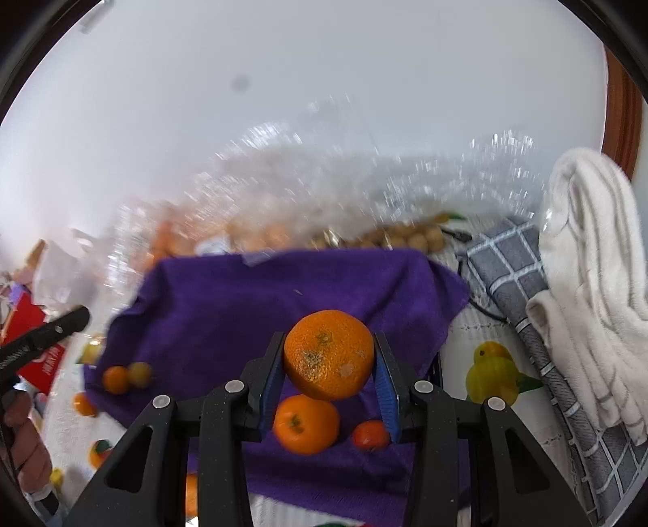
Considering the gripper fingers open to 65 mm, is the large orange mandarin too wide to fit between them?
[A] No
[B] Yes
A
Relative to the purple towel at [284, 292], is the large orange mandarin farther from or closer to the camera?
[A] farther
[B] closer
B
